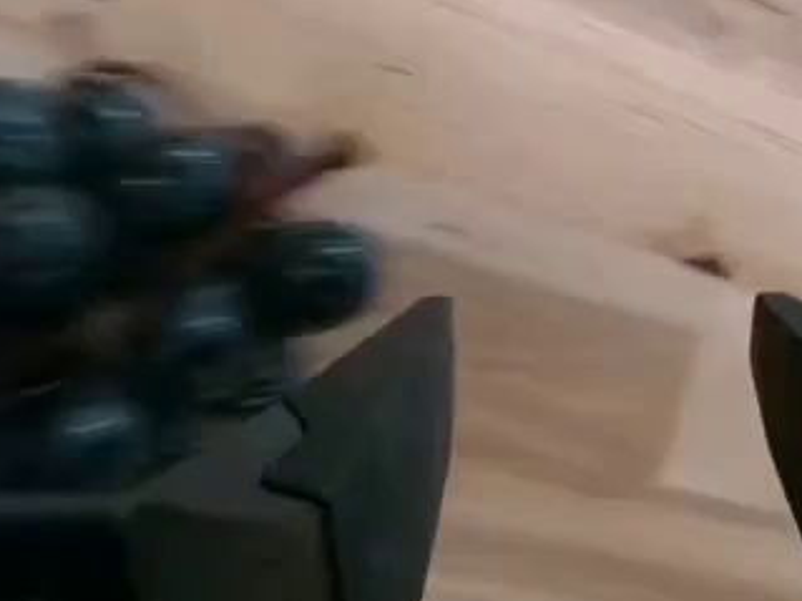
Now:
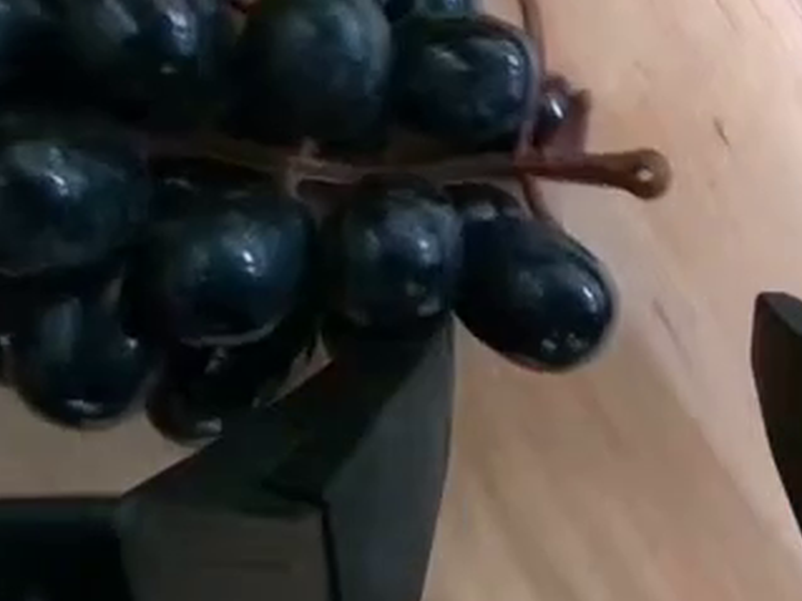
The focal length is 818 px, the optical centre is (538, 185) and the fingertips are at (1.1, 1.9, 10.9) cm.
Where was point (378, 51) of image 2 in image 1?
[79, 223]
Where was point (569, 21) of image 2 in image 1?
[213, 68]
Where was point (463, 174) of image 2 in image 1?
[216, 249]
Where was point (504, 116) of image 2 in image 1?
[217, 204]
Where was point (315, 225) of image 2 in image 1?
[126, 366]
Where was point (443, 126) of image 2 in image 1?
[179, 231]
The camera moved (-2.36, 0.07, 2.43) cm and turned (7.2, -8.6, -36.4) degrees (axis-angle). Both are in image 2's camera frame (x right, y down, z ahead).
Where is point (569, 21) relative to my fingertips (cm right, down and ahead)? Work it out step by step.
Same point in image 1: (213, 68)
Lens distortion: small
Without the rotation = (213, 68) rotated by (-7.2, 8.6, 36.4) degrees = (438, 45)
Disparity in x = 438 - 569 = -131 px
Pixels from centre = 438 - 538 = -100 px
Depth = (focal length * move right - pixels from centre * move ahead) / disparity = (818 * (-2.36) - (-100) * 2.43) / (-131) = (-1930.48 - (-243)) / (-131) = -1687.48 / (-131) = 12.9 cm
Right of the camera = (x - centre x) * depth / focal length = (569 - 538) * 12.9 / 818 = 0.5 cm
Down from the camera = (y - centre y) * depth / focal length = (21 - 185) * 12.9 / 818 = -2.6 cm
Offset = (right, down, depth) - fingertips = (0.5, -2.6, 12.9) - (1.1, 1.9, 10.9) = (-0.6, -4.5, 2.0) cm
Between the fingers? no
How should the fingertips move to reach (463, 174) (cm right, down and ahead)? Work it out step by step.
Same point in image 1: (216, 249)
Lens distortion: small
Without the rotation = (216, 249) rotated by (-7.2, 8.6, 36.4) degrees = (336, 182)
Disparity in x = 336 - 463 = -127 px
Pixels from centre = 336 - 538 = -202 px
Depth = (focal length * move right - pixels from centre * move ahead) / disparity = (818 * (-2.36) - (-202) * 2.43) / (-127) = (-1930.48 - (-490.86)) / (-127) = -1439.62 / (-127) = 11.3 cm
Right of the camera = (x - centre x) * depth / focal length = (463 - 538) * 11.3 / 818 = -1.0 cm
Down from the camera = (y - centre y) * depth / focal length = (174 - 185) * 11.3 / 818 = -0.2 cm
Offset = (right, down, depth) - fingertips = (-1.0, -0.2, 11.3) - (1.1, 1.9, 10.9) = (-2.1, -2.1, 0.4) cm
Between the fingers? maybe
